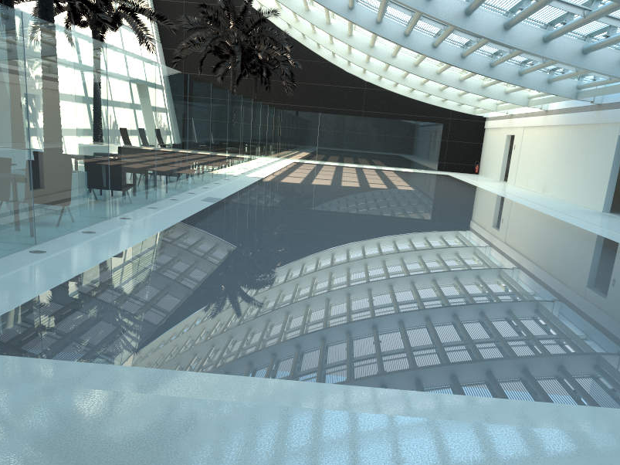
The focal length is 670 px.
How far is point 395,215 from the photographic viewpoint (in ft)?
52.6

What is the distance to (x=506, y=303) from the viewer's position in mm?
7651

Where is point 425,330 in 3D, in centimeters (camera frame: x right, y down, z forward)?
(108, 91, 625)

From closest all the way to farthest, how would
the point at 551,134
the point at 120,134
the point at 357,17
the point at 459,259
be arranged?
the point at 459,259 → the point at 120,134 → the point at 357,17 → the point at 551,134

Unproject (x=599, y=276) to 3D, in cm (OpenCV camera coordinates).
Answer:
(430, 64, 998)

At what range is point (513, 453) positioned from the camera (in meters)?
3.64

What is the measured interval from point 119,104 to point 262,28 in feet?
67.9

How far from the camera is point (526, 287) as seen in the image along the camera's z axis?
869 centimetres

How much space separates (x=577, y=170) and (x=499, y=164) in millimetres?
12065

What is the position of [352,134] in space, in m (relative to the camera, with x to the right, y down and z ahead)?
(2.45, -5.45, 40.40)

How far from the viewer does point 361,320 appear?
6.44 metres

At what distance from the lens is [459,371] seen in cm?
516

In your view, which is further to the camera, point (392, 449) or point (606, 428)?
point (606, 428)

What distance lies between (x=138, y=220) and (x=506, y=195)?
17561 millimetres

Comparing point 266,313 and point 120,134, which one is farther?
point 120,134

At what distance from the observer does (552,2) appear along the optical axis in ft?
45.0

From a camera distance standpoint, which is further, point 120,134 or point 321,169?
point 321,169

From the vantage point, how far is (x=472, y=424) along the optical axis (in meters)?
4.02

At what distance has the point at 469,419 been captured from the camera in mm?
4152

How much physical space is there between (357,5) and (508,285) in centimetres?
1584

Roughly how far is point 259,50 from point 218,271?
98.5 feet

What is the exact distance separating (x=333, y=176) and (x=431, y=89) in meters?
8.98

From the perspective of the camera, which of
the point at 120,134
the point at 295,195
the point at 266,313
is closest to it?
the point at 266,313
